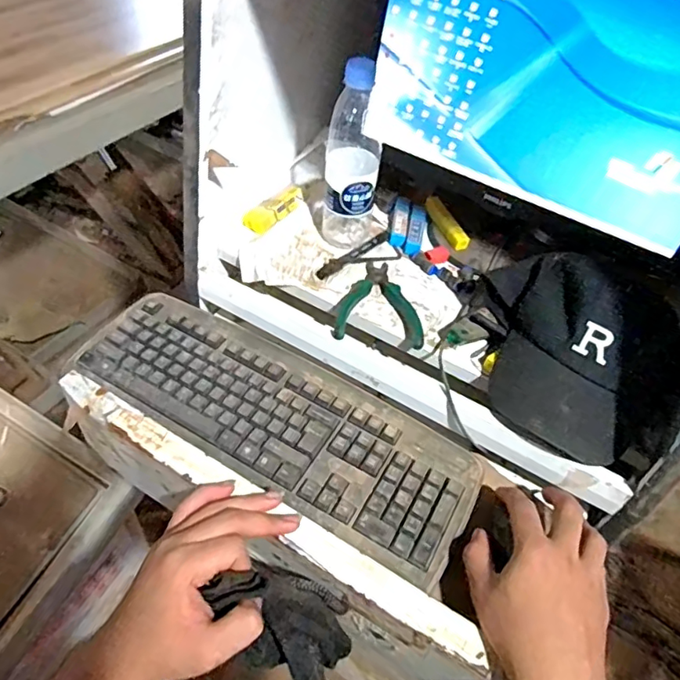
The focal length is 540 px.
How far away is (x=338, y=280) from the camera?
662 millimetres

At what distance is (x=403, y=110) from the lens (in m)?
0.68

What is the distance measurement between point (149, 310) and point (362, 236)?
11.25 inches

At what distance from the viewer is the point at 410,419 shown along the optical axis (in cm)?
58.7

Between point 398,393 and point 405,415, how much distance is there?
0.083ft

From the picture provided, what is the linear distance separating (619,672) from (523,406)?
1496 mm

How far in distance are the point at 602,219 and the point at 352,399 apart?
36.2 centimetres

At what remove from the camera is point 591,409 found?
19.86 inches

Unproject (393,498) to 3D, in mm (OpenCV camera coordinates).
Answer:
(52, 153, 518)

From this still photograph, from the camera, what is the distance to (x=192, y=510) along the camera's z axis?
453mm

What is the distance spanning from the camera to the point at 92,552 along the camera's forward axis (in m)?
0.79

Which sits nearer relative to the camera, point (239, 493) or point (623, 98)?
point (239, 493)

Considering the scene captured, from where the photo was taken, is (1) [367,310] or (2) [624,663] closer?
(1) [367,310]

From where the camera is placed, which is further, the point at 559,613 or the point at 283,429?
the point at 283,429

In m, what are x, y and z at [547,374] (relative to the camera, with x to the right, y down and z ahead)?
(0.200, 0.033, 0.517)

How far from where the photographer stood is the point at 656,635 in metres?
1.50

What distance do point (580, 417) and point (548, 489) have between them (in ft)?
0.26

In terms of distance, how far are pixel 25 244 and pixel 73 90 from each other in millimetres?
1147

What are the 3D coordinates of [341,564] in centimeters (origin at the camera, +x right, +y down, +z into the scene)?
(0.1, 18.6, 44.5)

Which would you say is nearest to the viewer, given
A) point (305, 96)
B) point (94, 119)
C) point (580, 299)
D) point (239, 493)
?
point (239, 493)

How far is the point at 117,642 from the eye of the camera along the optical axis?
0.39m

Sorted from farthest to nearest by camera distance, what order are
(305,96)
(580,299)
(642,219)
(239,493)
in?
(305,96), (642,219), (580,299), (239,493)

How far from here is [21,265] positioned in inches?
85.88
